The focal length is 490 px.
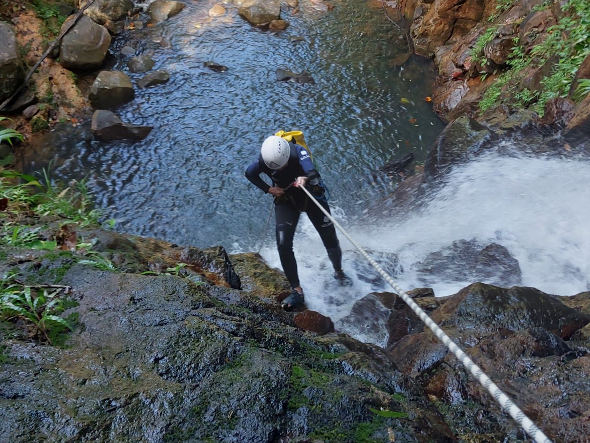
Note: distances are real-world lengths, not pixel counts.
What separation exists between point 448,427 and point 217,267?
331 centimetres

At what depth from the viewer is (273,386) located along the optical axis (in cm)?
220

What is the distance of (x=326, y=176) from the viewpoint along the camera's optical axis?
9120mm

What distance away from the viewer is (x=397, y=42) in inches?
510

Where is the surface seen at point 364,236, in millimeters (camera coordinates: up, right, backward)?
(-241, 1108, -7815)

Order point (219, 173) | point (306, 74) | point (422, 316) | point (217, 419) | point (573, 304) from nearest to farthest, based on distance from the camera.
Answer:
point (217, 419)
point (422, 316)
point (573, 304)
point (219, 173)
point (306, 74)

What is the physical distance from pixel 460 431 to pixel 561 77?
7.61 metres

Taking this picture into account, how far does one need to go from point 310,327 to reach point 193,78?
8599mm

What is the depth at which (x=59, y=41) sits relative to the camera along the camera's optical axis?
1079cm

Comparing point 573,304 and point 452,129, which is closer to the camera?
point 573,304

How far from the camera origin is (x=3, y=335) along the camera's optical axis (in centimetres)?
238

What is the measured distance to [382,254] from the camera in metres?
6.93

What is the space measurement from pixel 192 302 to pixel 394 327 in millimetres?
2689

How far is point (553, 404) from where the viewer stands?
9.10 feet

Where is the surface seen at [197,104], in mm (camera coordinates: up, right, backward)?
(2556, -2117, -10870)

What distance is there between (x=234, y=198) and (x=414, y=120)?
4.44 metres

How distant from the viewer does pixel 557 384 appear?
115 inches

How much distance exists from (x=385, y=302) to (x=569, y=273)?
221 cm

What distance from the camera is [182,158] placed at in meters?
9.49

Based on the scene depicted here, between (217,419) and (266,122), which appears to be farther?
(266,122)

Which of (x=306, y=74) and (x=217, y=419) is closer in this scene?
(x=217, y=419)

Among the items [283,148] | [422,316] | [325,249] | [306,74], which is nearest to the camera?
[422,316]

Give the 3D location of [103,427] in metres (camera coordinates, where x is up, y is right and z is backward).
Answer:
(-0.78, -0.72, -1.93)
